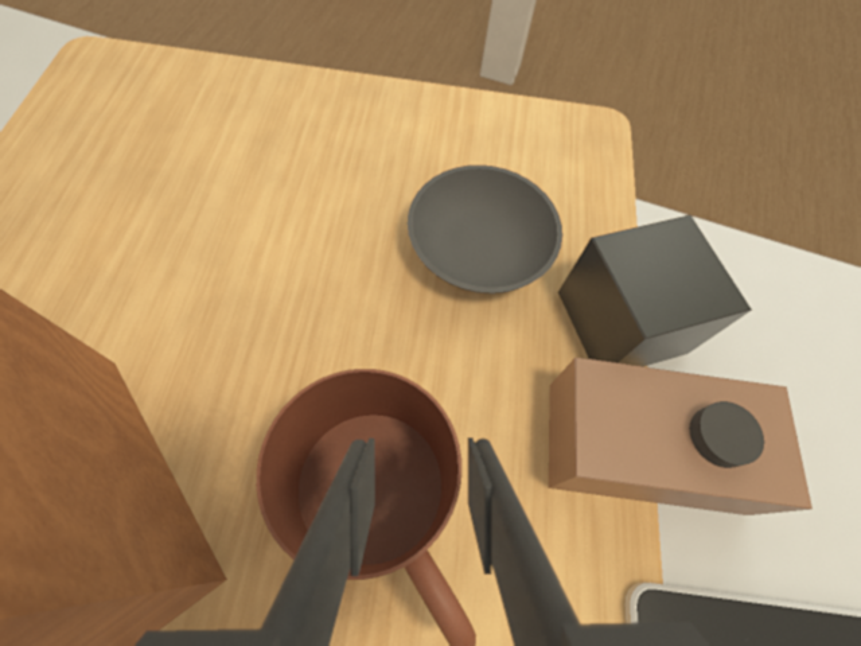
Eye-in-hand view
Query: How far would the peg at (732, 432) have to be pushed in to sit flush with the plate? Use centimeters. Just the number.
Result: 0.9
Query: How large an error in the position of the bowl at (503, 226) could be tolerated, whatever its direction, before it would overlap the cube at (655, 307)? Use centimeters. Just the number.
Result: 1.0
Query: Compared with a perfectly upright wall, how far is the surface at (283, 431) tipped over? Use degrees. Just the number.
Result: 1
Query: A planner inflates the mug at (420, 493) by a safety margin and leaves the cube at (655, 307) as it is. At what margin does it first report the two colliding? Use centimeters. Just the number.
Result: 9.3
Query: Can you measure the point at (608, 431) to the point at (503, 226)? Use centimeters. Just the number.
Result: 13.9
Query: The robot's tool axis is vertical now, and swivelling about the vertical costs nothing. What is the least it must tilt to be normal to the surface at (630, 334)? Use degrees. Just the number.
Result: 90
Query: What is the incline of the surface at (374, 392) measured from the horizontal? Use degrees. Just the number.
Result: 89
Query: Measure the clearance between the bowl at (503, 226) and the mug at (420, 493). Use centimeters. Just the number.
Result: 6.9
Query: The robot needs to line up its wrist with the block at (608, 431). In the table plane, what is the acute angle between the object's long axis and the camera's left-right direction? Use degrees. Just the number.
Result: 7
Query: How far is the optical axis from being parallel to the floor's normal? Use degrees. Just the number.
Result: 26
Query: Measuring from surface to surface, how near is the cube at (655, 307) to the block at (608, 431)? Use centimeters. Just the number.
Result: 0.6
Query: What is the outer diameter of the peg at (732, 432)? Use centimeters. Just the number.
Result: 2.6
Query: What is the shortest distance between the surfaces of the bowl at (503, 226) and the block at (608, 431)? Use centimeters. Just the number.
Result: 4.8
